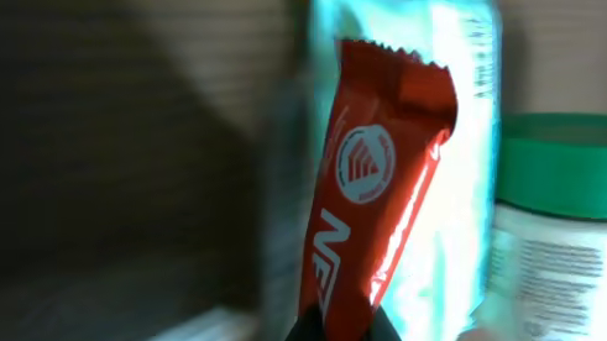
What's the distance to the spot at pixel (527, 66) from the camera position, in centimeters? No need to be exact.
18 cm

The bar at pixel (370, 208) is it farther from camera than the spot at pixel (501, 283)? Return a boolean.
False

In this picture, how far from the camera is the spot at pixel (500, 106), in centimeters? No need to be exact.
17 cm

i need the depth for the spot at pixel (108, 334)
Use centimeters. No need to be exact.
8 cm

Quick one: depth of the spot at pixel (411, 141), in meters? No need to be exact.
0.07 m

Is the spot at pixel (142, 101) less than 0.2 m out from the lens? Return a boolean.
True

